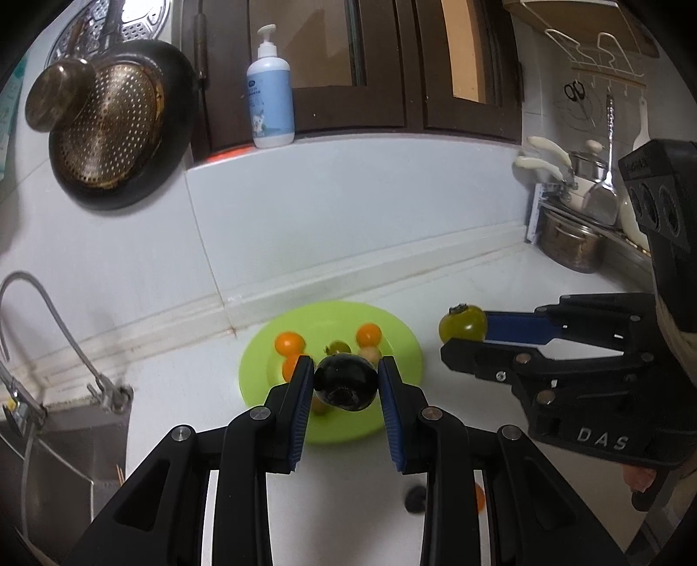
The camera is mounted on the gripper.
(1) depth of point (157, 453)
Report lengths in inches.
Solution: About 2.1 inches
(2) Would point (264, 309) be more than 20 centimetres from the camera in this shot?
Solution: Yes
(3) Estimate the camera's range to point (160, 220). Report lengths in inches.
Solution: About 10.9 inches
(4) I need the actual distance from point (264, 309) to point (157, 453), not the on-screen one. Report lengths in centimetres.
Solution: About 34.8 centimetres
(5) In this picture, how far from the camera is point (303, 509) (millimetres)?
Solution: About 177 millimetres
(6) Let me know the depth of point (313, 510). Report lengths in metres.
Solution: About 0.177 metres
